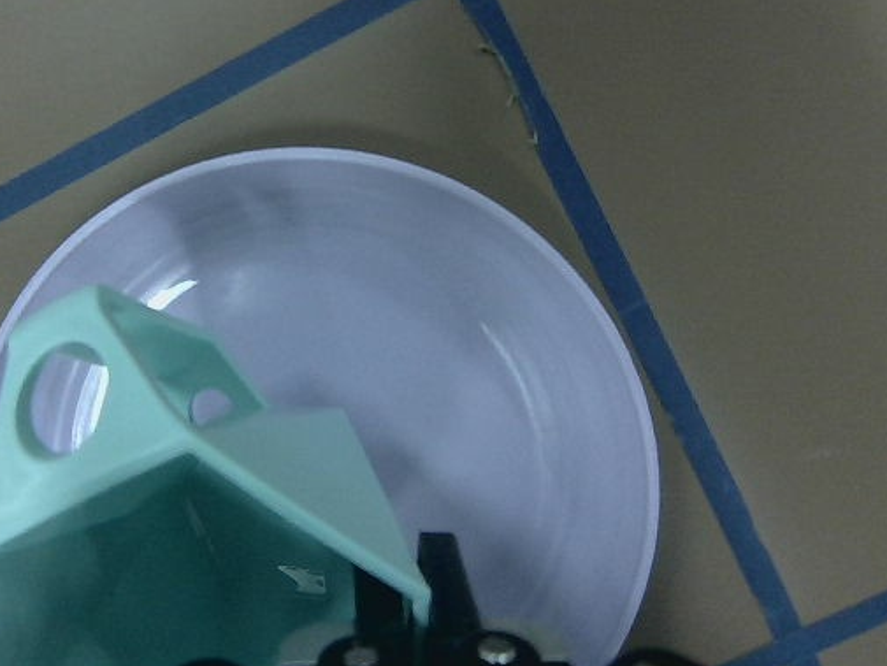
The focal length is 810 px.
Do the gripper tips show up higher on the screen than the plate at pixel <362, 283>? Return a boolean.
False.
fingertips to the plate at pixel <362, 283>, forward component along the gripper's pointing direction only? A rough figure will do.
4 inches ahead.
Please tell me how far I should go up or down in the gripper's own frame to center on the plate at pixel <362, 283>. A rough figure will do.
It's 2 inches up.
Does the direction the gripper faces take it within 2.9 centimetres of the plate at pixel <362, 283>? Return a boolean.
False
